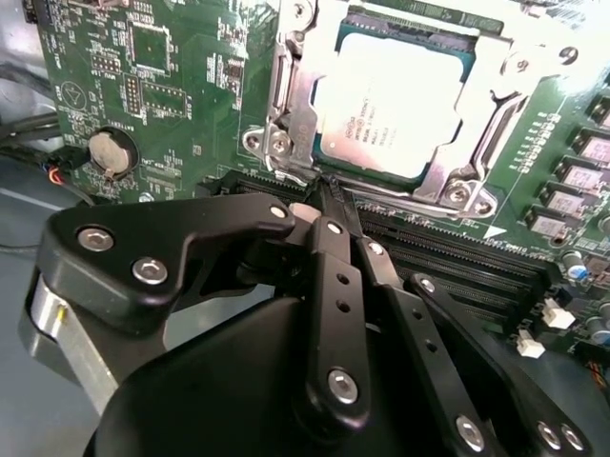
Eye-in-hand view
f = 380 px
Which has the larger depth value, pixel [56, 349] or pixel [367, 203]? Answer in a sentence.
My answer is pixel [367, 203].
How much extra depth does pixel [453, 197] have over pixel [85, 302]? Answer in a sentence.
I'd say 71 millimeters.
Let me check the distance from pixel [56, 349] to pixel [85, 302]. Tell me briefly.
Looks like 17 millimeters.
